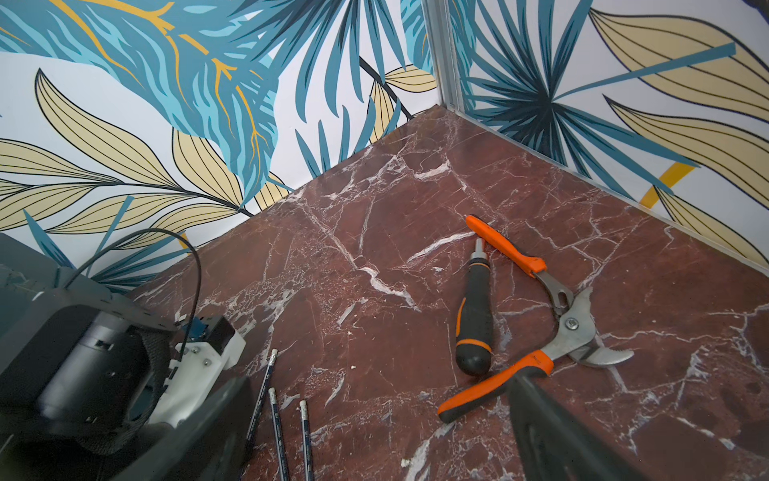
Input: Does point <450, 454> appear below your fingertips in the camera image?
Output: Yes.
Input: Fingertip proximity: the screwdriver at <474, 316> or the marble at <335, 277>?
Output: The screwdriver.
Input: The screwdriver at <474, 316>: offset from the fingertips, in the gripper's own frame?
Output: Right 3.7 inches, then down 3.8 inches, then forward 5.7 inches.
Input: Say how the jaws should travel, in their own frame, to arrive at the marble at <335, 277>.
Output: Left 2.7 inches, then down 5.8 inches, then forward 10.9 inches.
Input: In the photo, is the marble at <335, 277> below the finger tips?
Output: No.
